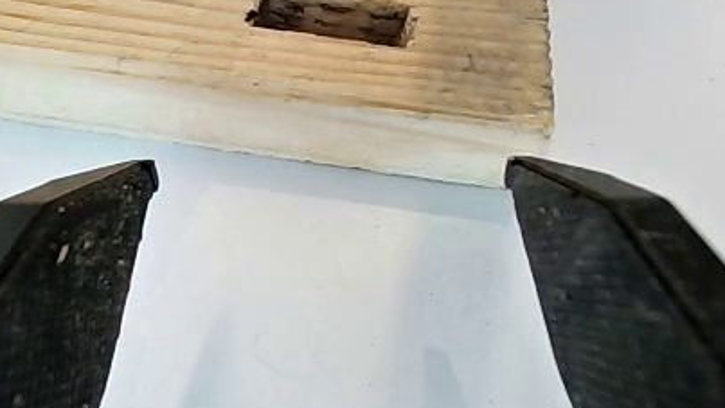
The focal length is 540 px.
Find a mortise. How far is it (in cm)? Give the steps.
Position in the image: (373, 22)
Edge pixels: (257, 5), (411, 27)
Size in the image = √((411 - 257)² + (27 - 5)²) = 156 px
Real size ≈ 4.0 cm
Depth = focal length × real size / size in the image = 540 × 4.0 / 156 = 13.8 cm
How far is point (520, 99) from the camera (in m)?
0.124
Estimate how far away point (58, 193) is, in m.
0.075
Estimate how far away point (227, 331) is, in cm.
11.6
